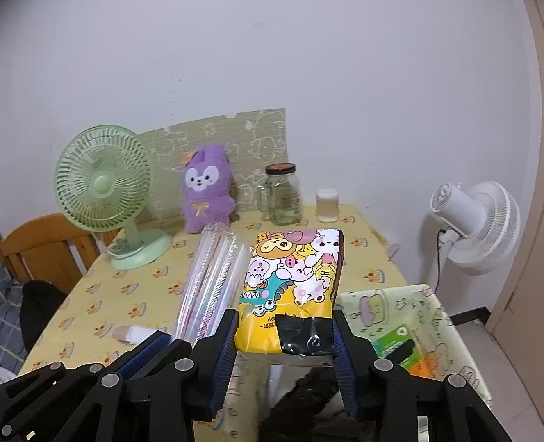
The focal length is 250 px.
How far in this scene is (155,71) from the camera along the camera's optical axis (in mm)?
551

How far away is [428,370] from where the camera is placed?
6.71 inches

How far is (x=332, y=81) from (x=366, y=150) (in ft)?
0.696

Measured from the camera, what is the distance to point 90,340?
309mm

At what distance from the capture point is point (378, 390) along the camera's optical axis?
60 millimetres

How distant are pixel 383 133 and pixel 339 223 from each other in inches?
11.66

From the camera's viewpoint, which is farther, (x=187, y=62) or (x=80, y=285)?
(x=187, y=62)

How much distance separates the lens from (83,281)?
0.475 meters

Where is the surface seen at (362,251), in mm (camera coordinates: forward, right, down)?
(467, 175, 58)

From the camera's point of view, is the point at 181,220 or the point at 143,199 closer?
the point at 143,199

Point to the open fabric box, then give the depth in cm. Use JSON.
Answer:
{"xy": [441, 313], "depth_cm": 18.4}

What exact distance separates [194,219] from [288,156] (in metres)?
0.293

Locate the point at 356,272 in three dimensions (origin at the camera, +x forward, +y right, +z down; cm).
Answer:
(41.3, 14.6, 8.7)

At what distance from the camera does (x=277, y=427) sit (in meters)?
0.151

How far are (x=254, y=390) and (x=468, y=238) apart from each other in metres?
0.675

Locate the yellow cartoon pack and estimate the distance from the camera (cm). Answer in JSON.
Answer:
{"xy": [292, 284], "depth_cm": 11.5}

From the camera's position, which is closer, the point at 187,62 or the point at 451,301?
the point at 187,62

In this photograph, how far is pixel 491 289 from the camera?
0.877 metres

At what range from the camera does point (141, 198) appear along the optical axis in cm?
47.3
